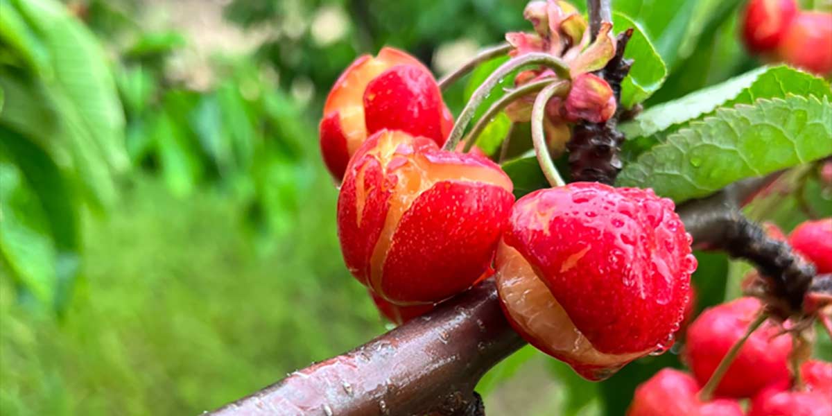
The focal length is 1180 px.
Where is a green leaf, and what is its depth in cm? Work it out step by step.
Location: (642, 63)
Edges: (631, 18), (645, 99)
Span in the image = sqrt((645 - 631)^2 + (99 - 18)^2) = 82 px
True span: about 1.2 cm
Distance from the camera = focal length * true span / span in the image = 1180 * 1.2 / 82 = 17.3 cm
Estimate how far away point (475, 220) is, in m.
0.143
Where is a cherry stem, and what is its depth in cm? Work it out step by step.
Location: (494, 80)
Edges: (444, 145), (552, 55)
Span in the image = sqrt((552 - 444)^2 + (145 - 55)^2) = 141 px
True span: about 1.8 cm
Distance from the camera = focal length * true span / span in the image = 1180 * 1.8 / 141 = 15.1 cm
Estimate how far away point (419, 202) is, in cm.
14.4
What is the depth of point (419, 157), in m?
0.147
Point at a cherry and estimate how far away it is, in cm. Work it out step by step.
Location: (594, 274)
Edges: (500, 244), (687, 302)
Span in the image = sqrt((687 - 500)^2 + (302 - 244)^2) = 196 px
True span: about 2.3 cm
Distance from the camera = focal length * true span / span in the image = 1180 * 2.3 / 196 = 13.8 cm
